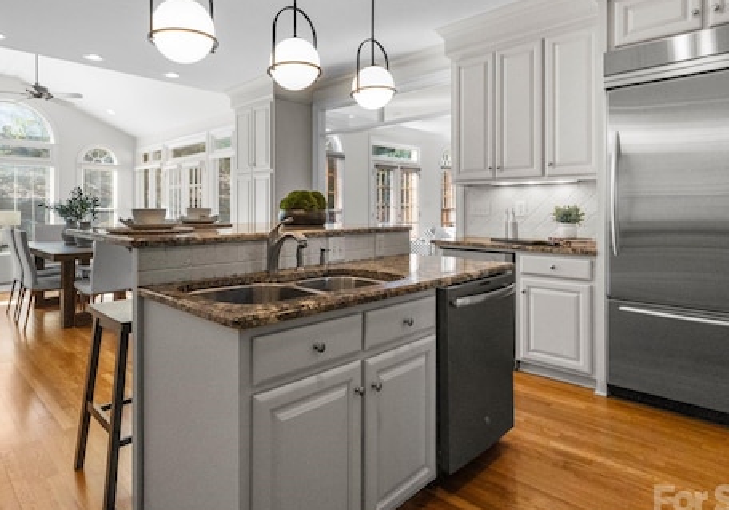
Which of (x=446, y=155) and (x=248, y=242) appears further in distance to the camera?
(x=446, y=155)

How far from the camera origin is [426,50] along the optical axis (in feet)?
14.9

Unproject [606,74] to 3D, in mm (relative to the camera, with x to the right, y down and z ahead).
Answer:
(1422, -1084, 3034)

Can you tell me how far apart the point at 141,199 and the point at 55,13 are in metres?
7.27

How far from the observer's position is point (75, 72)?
7.46m

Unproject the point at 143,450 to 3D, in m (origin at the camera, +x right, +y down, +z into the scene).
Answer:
(-0.81, 0.70, 1.75)

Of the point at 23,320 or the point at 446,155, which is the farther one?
the point at 446,155

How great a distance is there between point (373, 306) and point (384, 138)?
296 inches

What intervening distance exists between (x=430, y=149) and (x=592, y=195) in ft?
20.3

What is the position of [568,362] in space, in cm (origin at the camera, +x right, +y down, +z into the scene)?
(129, 68, 339)

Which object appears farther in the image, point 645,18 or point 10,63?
point 10,63

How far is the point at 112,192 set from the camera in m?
10.0

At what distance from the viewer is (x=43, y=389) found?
9.94ft

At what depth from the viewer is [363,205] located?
8.54 metres

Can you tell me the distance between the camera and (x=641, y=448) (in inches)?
103

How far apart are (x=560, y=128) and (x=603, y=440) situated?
201 cm

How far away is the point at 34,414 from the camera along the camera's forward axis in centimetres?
266

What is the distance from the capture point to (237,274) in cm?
197

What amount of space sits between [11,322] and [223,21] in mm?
3684

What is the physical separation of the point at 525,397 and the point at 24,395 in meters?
3.12

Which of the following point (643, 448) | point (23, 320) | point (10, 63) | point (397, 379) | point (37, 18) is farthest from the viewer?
point (10, 63)

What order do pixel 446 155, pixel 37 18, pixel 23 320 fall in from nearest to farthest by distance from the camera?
pixel 37 18 < pixel 23 320 < pixel 446 155

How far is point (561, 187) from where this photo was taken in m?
3.93
